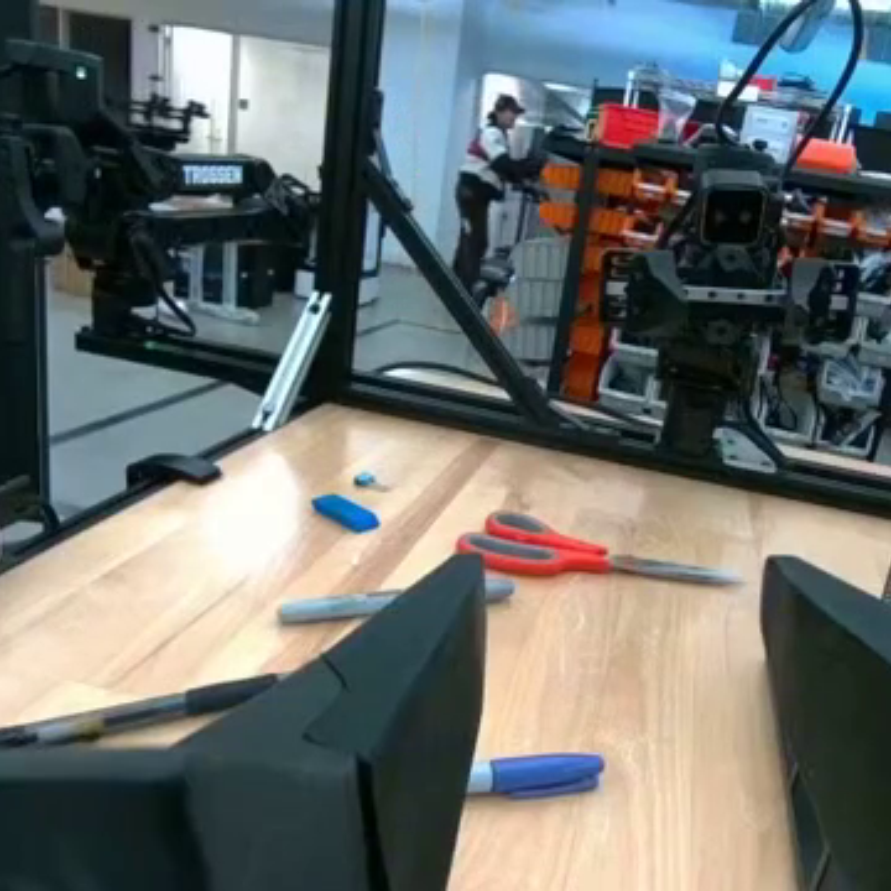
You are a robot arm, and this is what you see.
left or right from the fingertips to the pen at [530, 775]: Left
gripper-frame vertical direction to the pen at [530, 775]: Down
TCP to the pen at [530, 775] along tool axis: 0.164 m
